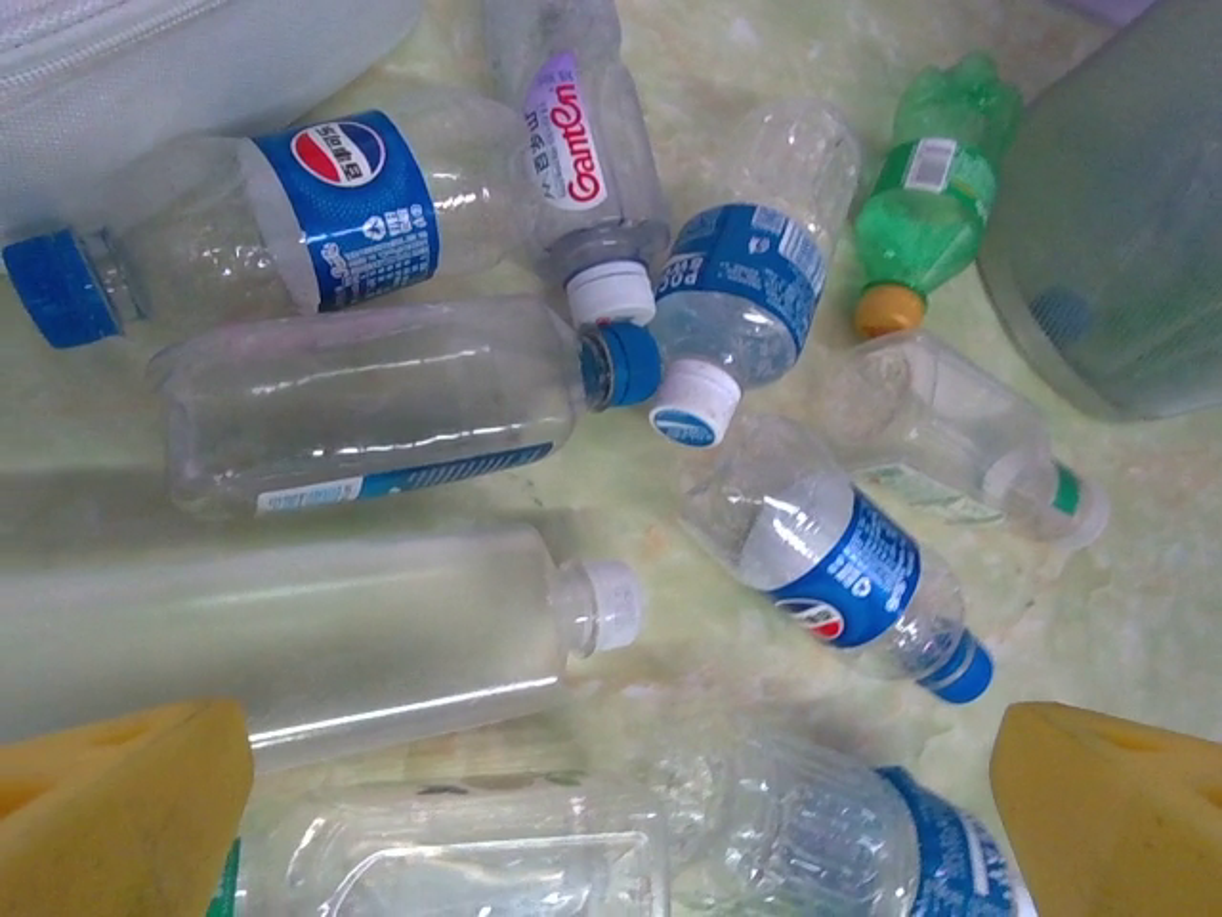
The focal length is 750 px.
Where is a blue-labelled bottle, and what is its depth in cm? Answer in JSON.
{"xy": [363, 402], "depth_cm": 20.9}
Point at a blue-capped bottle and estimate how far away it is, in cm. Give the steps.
Pixel: (319, 218)
Endpoints: (11, 276), (520, 169)
Apparent size = √((520 − 11)² + (276 − 169)²) = 520 px
Actual size ≈ 14.9 cm
Distance from the camera = focal length × actual size / apparent size = 750 × 14.9 / 520 = 21.5 cm
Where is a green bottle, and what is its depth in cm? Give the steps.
Pixel: (923, 218)
Endpoints: (878, 179), (987, 215)
Apparent size = √((987 − 878)² + (215 − 179)²) = 115 px
Actual size ≈ 5.5 cm
Distance from the camera = focal length × actual size / apparent size = 750 × 5.5 / 115 = 35.9 cm
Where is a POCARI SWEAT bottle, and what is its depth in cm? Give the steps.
Pixel: (739, 287)
Endpoints: (673, 246), (820, 295)
Apparent size = √((820 − 673)² + (295 − 246)²) = 155 px
Actual size ≈ 6.1 cm
Distance from the camera = focal length × actual size / apparent size = 750 × 6.1 / 155 = 29.5 cm
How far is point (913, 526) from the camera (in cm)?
36.5
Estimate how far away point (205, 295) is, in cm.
21.0
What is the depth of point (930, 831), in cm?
25.1
